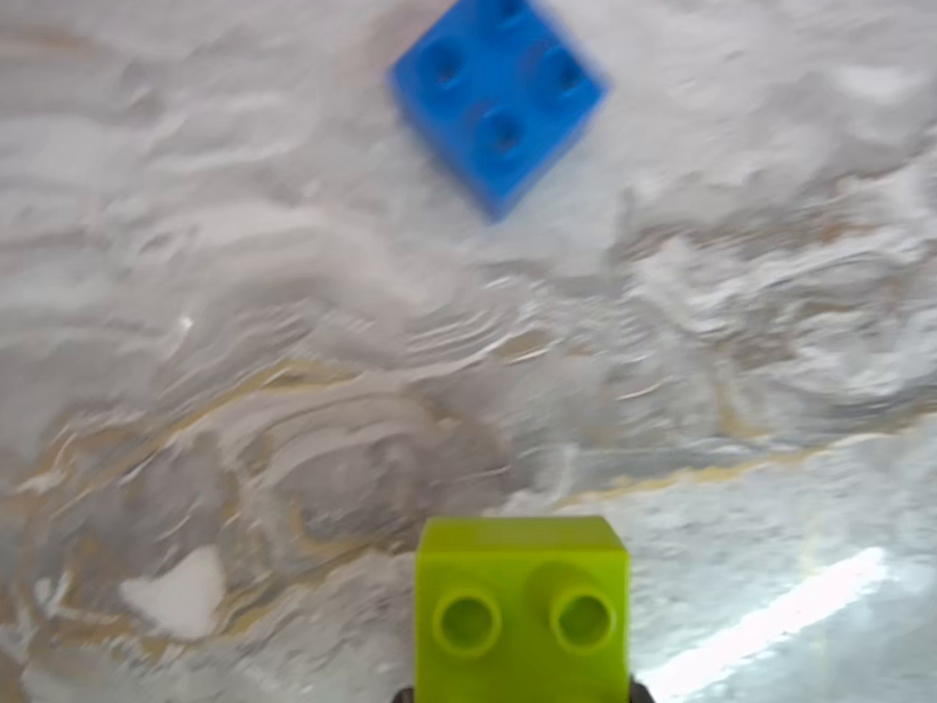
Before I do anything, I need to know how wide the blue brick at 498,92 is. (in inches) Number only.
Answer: 1.3
